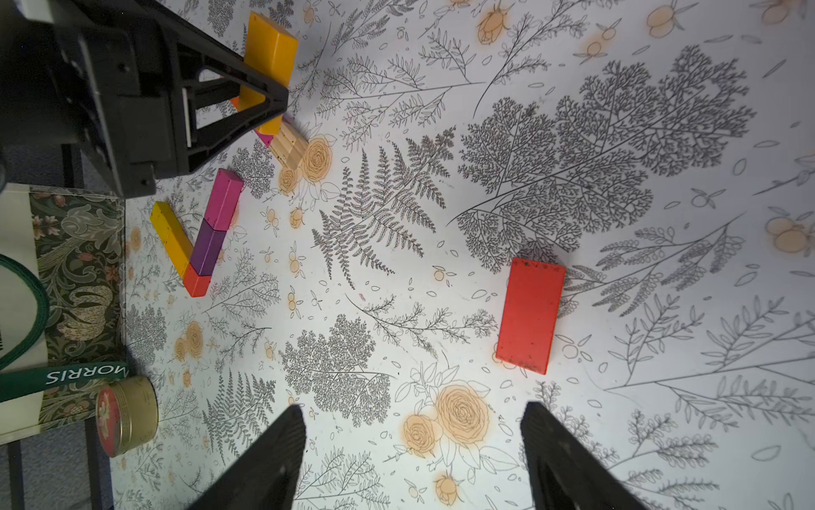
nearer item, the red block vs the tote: the red block
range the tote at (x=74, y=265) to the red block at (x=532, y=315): 63.8 centimeters
